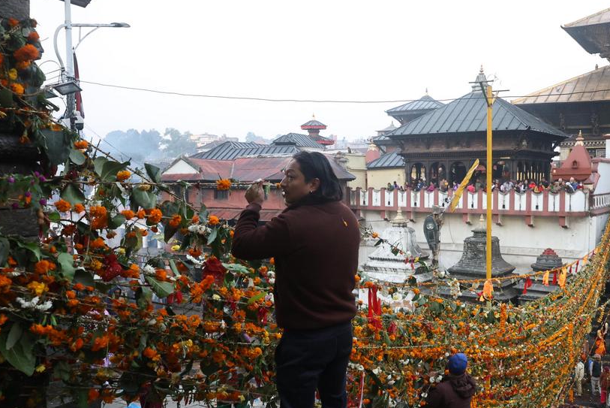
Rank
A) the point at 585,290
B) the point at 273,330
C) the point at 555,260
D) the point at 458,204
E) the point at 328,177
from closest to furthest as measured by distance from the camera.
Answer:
1. the point at 328,177
2. the point at 273,330
3. the point at 585,290
4. the point at 555,260
5. the point at 458,204

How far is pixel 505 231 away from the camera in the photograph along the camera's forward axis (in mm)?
21822

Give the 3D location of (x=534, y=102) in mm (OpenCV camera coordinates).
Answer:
(12921, -5689, 31542)

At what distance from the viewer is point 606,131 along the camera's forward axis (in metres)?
29.7

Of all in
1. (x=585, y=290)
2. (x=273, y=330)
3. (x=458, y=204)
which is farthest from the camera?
(x=458, y=204)

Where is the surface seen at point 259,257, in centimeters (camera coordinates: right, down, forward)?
(-23, 28, 294)

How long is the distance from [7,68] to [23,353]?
1528mm

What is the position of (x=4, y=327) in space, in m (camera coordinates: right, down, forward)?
(-1.36, 0.56, 2.67)

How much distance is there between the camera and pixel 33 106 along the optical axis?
3.27 meters

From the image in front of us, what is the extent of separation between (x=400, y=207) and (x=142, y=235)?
68.8 feet

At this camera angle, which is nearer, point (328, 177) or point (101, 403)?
point (328, 177)

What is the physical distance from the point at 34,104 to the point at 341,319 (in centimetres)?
208

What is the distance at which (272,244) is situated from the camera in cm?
288

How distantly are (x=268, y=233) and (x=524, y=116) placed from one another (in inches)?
949

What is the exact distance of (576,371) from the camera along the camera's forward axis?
14373 mm

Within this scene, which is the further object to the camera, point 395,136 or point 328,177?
point 395,136

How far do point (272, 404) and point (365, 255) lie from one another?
19.0 meters

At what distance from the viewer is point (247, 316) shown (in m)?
3.72

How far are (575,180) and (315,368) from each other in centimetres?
2068

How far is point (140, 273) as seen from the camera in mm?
3182

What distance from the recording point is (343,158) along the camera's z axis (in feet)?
105

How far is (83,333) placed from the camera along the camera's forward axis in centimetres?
299

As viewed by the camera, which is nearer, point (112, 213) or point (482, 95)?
point (112, 213)
